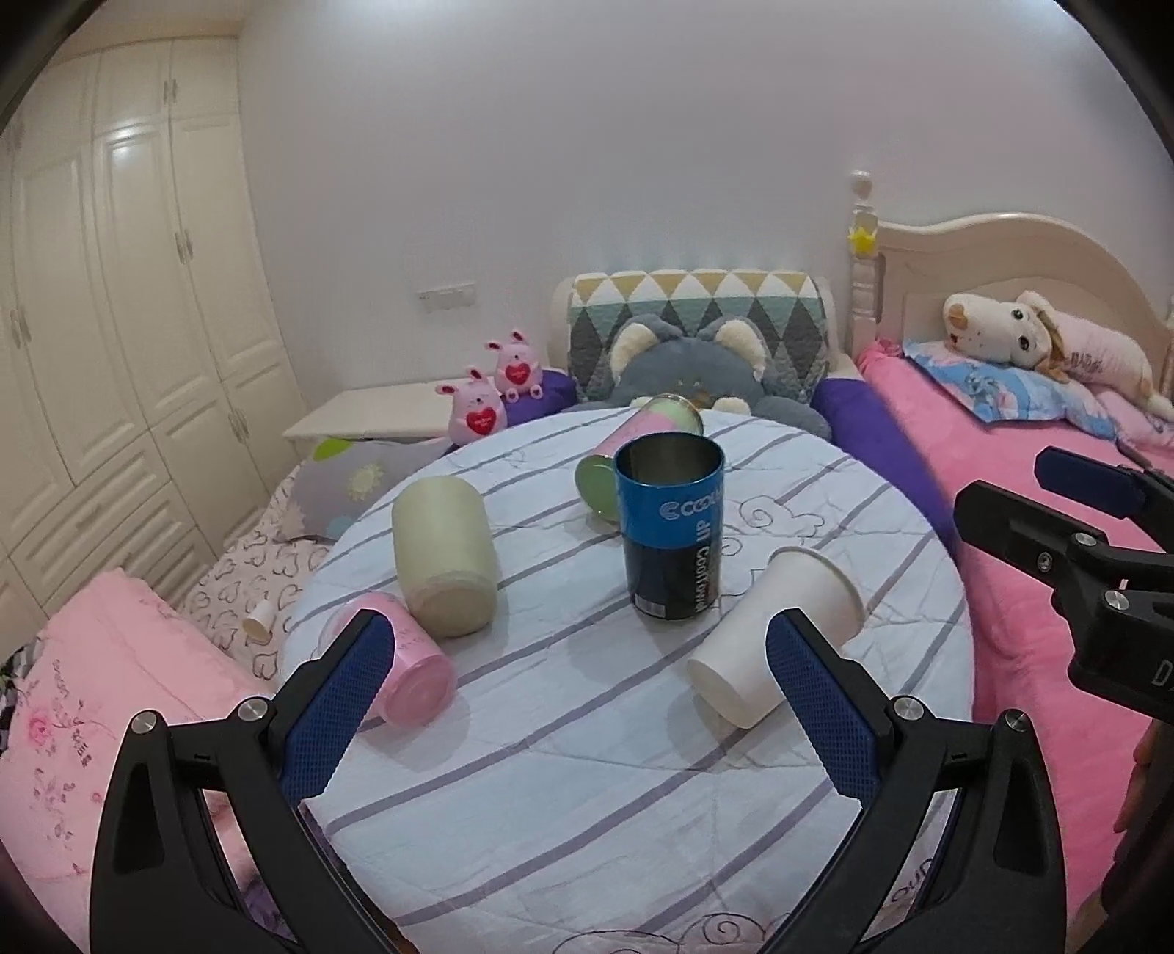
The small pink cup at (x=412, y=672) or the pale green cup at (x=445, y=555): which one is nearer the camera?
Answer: The small pink cup.
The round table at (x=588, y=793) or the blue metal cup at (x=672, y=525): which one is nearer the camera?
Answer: The round table.
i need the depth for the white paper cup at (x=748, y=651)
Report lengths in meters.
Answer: 0.194 m.
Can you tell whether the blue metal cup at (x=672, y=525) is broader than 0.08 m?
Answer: Nope.
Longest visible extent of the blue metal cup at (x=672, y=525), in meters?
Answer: 0.120 m.
